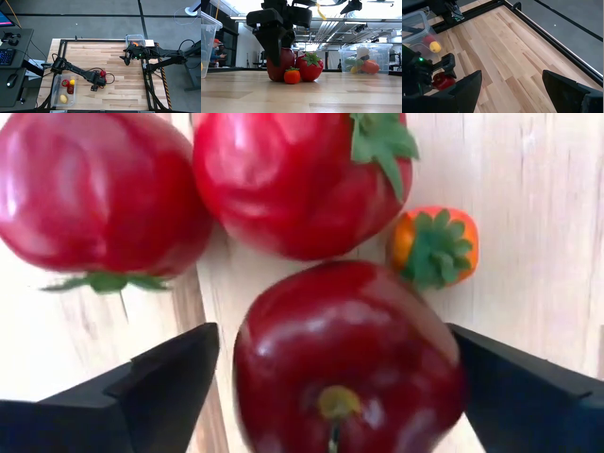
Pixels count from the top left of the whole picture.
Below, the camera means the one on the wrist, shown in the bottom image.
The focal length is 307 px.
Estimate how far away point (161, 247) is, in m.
0.101
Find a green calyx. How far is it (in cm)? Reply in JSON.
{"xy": [436, 245], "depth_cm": 11.1}
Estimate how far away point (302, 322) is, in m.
0.076
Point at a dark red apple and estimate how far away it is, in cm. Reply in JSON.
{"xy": [345, 359], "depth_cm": 7.4}
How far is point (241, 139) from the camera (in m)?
0.074
